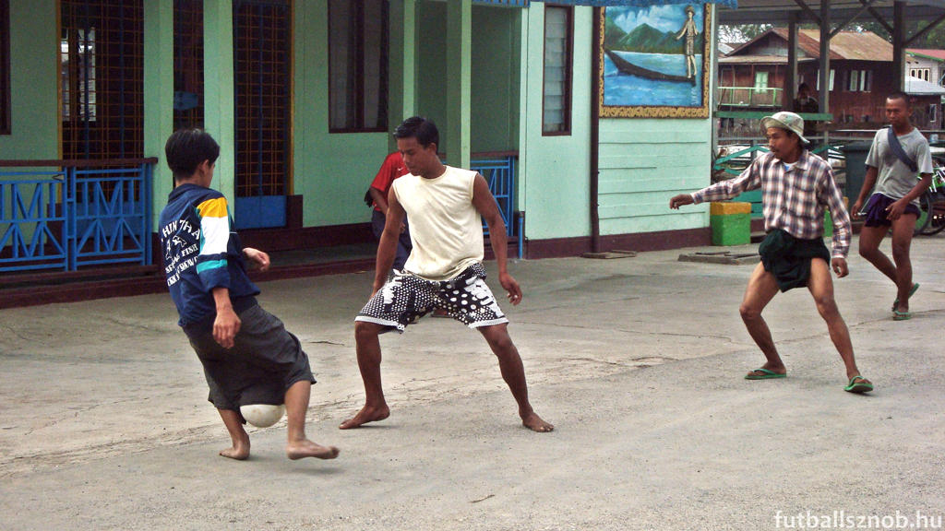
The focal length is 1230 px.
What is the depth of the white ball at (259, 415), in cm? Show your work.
Edge pixels: (240, 412), (285, 412)
True span: about 19.6 cm
Apparent span = 285 - 240 = 45 px
Depth = focal length * true span / apparent span = 1230 * 19.6 / 45 = 535.7 cm
